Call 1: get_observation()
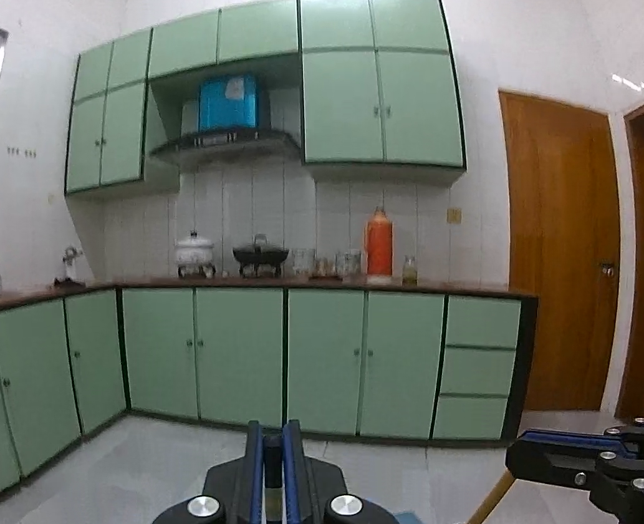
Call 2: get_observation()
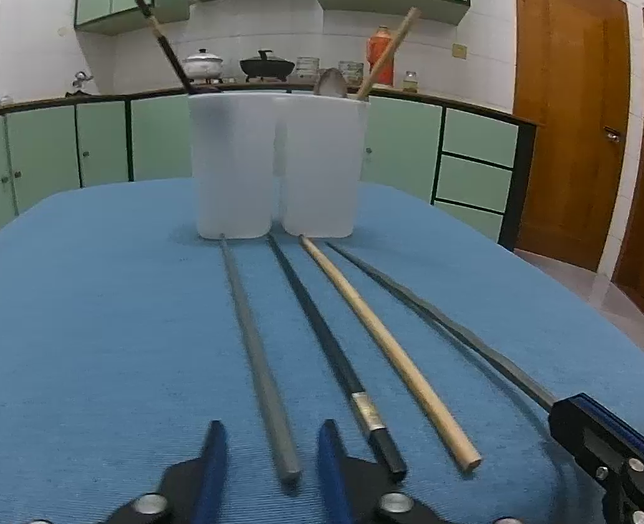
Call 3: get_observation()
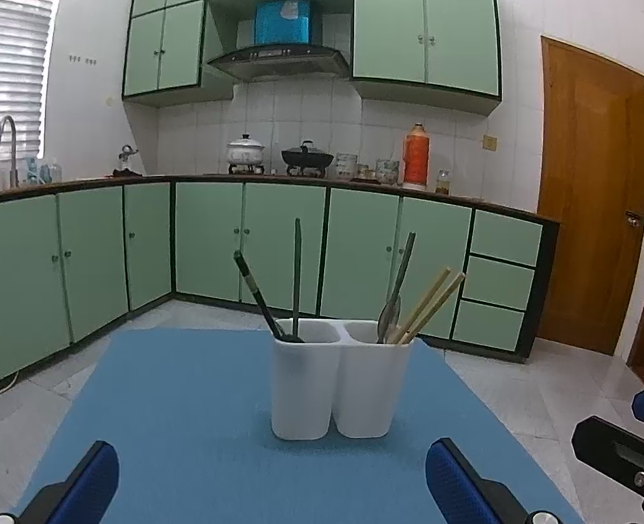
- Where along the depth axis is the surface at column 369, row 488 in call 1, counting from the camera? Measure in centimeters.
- 134 cm
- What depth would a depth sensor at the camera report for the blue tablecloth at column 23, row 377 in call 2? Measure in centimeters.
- 13 cm
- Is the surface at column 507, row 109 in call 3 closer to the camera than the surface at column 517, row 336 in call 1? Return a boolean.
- false
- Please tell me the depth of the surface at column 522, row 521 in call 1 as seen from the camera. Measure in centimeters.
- 104 cm
